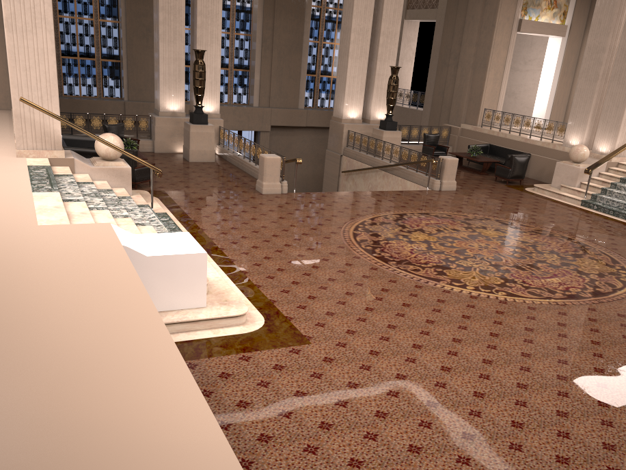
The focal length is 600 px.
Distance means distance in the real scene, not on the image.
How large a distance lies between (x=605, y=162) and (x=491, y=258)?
6807 mm

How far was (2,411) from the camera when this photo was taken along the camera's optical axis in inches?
131

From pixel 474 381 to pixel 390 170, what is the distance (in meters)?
11.7

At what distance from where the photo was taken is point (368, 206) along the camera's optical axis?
13190mm

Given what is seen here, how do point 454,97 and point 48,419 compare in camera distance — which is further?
point 454,97

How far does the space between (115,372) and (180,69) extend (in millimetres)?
14566

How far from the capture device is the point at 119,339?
4.28 m

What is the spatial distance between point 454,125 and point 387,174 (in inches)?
234

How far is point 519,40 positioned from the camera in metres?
26.8

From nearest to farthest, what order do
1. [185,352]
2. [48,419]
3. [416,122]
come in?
[48,419], [185,352], [416,122]

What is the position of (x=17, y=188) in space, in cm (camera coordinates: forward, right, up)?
(817, -396, 61)

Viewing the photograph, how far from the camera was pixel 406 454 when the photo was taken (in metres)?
4.80

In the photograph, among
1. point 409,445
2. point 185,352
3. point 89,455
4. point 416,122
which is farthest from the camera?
point 416,122

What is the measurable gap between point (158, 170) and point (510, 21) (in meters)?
14.8

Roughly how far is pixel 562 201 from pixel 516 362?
10119mm

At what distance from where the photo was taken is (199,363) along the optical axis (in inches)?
235

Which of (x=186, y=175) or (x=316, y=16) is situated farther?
(x=316, y=16)

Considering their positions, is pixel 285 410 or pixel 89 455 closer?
pixel 89 455

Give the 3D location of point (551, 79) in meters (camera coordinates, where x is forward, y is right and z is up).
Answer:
(23.06, 8.87, 5.71)

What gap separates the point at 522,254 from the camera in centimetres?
1067

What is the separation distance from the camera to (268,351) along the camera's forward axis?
635cm

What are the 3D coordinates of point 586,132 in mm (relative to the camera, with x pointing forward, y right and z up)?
(16962, 7524, 2799)

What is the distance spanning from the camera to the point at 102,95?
23.3 m
